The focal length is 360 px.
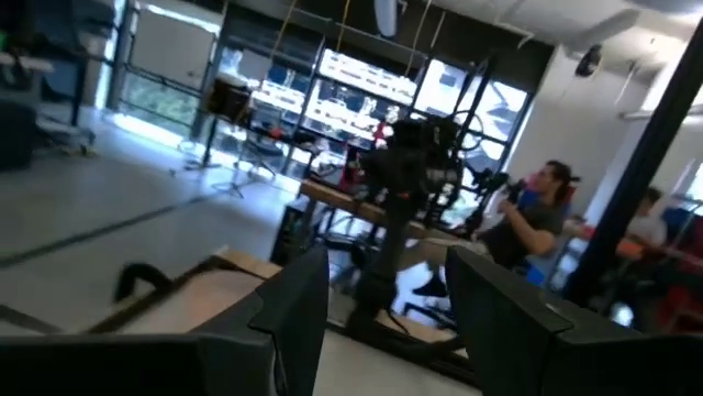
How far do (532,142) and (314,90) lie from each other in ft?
7.64

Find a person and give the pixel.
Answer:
[532, 224]

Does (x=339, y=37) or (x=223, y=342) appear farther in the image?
(x=339, y=37)

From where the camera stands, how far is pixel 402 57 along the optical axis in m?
3.60

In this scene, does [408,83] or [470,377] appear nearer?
[470,377]

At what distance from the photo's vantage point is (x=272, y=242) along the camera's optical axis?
286.5cm

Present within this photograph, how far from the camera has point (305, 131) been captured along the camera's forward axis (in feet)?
11.90

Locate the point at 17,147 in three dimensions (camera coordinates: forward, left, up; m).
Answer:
(2.311, 2.216, 0.351)

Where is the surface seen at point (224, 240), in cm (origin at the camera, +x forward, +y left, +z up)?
(261.1, 95.6, -28.6)

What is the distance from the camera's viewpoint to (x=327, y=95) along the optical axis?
361.5 centimetres

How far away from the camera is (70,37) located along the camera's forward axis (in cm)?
298.2

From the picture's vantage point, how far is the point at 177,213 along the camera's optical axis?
2.74m

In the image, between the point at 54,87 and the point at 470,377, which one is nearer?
the point at 470,377

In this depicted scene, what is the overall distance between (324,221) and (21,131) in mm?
2191

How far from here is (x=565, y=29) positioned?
334.1 cm

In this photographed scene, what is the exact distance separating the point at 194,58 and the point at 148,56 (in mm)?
464

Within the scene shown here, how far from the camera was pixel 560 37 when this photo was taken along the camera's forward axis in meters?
3.52

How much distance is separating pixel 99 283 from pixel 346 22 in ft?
10.00
